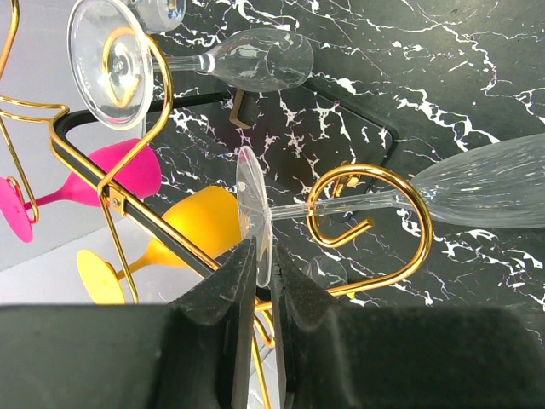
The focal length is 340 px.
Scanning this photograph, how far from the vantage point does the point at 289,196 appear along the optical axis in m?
0.50

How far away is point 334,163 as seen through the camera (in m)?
0.43

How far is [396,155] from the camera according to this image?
399mm

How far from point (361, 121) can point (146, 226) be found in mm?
272

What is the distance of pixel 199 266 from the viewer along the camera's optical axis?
225mm

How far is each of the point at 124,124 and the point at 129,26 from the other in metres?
0.05

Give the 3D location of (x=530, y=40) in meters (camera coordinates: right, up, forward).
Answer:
(0.240, 0.151, 0.300)

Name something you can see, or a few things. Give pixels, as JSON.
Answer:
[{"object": "clear wine glass", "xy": [494, 192]}, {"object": "pink glass", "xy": [127, 170]}, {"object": "yellow glass", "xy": [199, 222]}]

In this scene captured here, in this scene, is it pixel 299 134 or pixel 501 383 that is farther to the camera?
pixel 299 134

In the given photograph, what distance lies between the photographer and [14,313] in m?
0.03

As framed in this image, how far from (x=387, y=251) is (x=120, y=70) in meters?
0.38

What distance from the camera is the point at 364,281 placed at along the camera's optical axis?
157 millimetres

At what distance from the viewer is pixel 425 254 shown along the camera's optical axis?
0.13 meters

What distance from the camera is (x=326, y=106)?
407 millimetres

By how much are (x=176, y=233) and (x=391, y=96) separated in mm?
292

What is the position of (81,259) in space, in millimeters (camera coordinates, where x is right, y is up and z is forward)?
(-172, -49, 309)

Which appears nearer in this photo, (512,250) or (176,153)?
(512,250)

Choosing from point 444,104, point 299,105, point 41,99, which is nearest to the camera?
point 444,104
